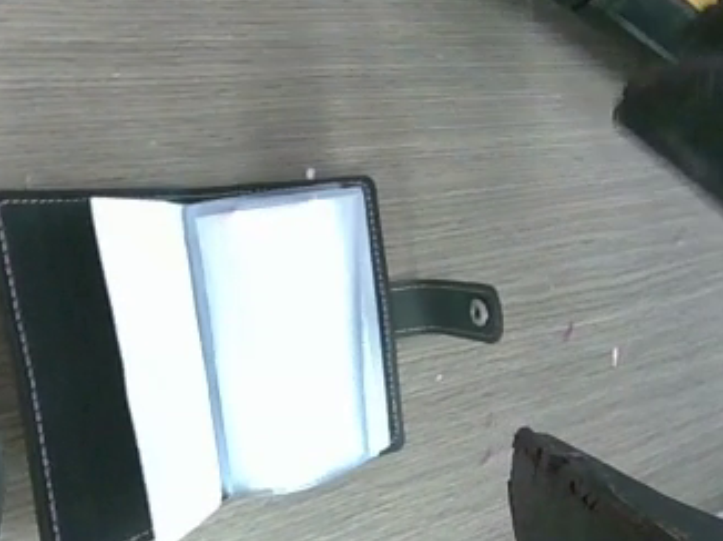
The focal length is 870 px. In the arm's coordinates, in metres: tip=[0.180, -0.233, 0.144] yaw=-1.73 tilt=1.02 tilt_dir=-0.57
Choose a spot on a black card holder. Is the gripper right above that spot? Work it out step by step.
Black card holder: at (83, 453)
Spot straight below the gripper: (64, 423)
Gap right in the picture ~ 0.006 m
Gap up in the picture ~ -0.008 m
Picture right, in the arm's axes = (cos(yaw), sin(yaw)) = (cos(-1.73), sin(-1.73)) = (-0.159, -0.987)
Picture up, in the arm's axes = (-sin(yaw), cos(yaw)) = (0.987, -0.159)
Move = gap right * picture right + gap up * picture up = 0.006 * (-0.159, -0.987) + (-0.008) * (0.987, -0.159) = (-0.009, -0.005) m
Goal = tip + move = (0.180, -0.233) + (-0.009, -0.005) = (0.171, -0.238) m
Length of the move = sqrt((-0.009)**2 + (-0.005)**2) = 0.010 m
Lined up (within 0.02 m)? 0.010 < 0.02, so yes
